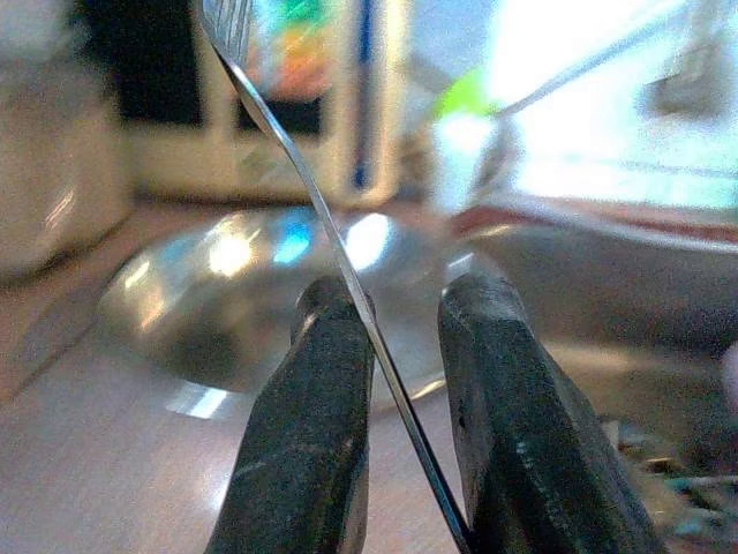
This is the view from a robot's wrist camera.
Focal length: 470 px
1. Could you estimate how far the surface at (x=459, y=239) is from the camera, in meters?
0.390
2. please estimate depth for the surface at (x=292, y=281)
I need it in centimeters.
25.9
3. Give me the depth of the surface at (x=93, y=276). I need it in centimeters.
26.4
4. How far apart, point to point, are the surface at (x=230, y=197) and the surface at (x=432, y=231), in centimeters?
16.8
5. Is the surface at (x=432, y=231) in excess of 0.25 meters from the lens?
yes
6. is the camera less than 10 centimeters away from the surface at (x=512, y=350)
yes
